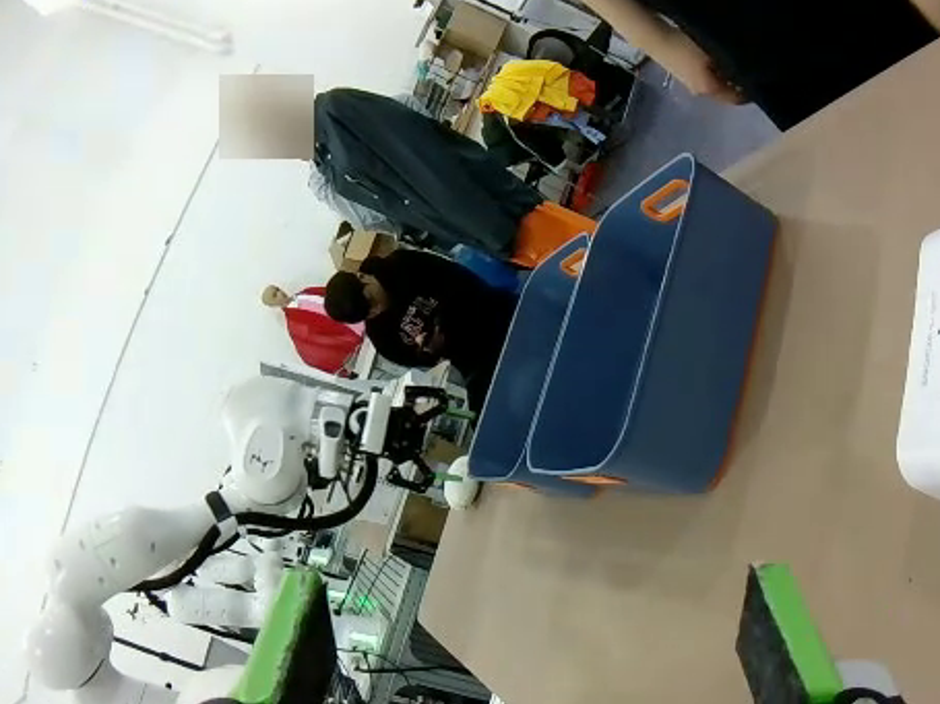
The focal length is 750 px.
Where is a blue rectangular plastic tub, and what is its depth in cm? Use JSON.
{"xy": [643, 391], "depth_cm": 52.8}
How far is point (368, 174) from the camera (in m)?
2.199
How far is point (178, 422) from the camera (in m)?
4.391
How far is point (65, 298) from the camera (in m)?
4.053
